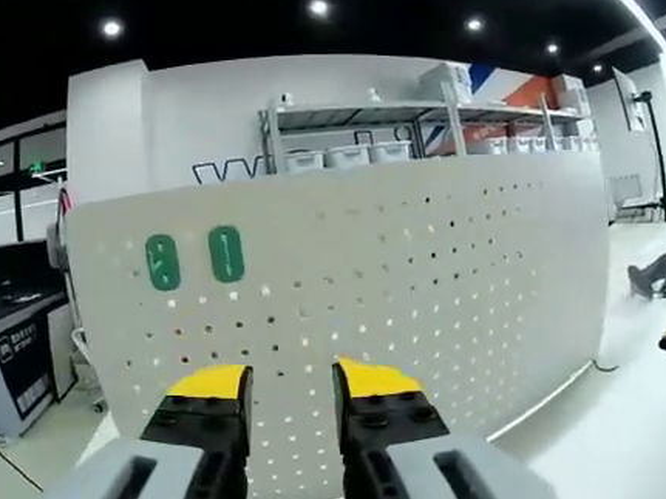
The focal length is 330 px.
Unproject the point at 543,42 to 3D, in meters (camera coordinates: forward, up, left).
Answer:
(2.991, 2.536, -2.926)

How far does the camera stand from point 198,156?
2.43 metres

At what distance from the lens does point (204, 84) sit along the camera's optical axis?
7.875 ft

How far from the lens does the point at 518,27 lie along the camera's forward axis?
2.73 metres

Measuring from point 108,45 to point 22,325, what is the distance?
253.0cm

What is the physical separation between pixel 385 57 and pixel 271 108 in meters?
1.67

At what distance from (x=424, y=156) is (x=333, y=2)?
5.502 feet

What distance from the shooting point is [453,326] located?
0.31m

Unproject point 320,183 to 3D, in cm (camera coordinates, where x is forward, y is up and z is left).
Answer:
(26.1, 5.4, 1.0)

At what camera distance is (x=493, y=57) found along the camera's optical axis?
3.32 meters

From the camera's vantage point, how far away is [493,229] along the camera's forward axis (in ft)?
1.05

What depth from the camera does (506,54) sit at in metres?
3.27

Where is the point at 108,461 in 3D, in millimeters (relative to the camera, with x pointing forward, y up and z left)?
(44, -46, 42)

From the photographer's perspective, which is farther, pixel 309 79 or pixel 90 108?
pixel 309 79

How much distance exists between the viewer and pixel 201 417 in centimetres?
7.2

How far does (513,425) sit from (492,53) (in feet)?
14.16

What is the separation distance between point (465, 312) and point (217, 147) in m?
2.58

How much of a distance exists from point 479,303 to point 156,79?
9.829 feet

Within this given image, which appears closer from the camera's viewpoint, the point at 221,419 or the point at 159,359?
the point at 221,419

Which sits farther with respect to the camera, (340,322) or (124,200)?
(340,322)

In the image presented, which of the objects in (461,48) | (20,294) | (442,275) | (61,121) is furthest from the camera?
(461,48)

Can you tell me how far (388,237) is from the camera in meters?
0.28

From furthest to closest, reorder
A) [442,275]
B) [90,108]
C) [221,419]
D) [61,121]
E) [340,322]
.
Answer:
[61,121] > [90,108] > [442,275] > [340,322] > [221,419]
